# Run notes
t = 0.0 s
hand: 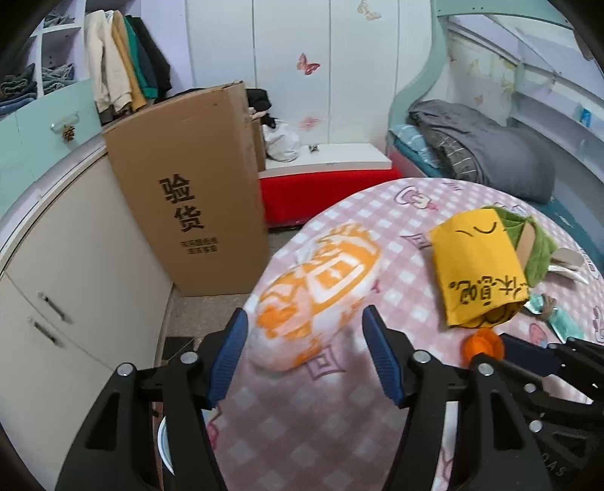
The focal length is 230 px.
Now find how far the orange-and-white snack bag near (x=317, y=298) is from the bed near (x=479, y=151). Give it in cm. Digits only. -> 104.0
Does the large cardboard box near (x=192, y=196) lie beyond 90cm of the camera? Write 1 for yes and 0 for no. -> 0
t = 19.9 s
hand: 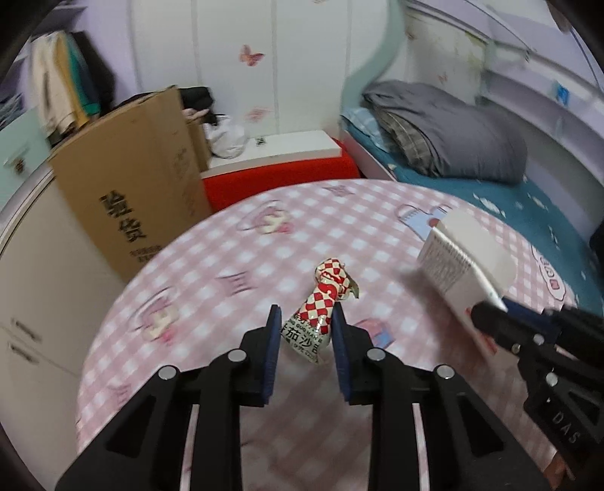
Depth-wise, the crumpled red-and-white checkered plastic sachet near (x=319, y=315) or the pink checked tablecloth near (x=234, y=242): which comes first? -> crumpled red-and-white checkered plastic sachet
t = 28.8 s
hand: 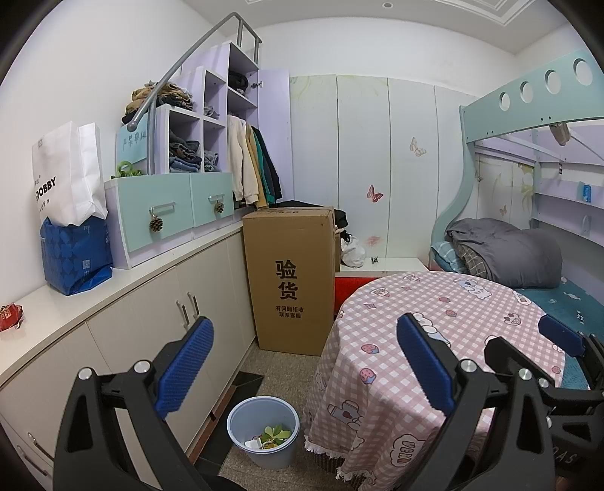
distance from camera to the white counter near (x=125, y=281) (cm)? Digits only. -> 49.9
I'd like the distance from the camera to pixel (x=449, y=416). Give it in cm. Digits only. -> 4.5
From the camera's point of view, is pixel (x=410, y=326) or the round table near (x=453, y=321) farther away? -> round table near (x=453, y=321)
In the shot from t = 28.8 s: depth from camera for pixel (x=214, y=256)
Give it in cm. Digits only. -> 93.3
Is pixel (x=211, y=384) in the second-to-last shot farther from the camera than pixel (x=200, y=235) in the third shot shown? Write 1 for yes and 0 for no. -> 0
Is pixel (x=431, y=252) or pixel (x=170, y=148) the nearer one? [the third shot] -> pixel (x=170, y=148)
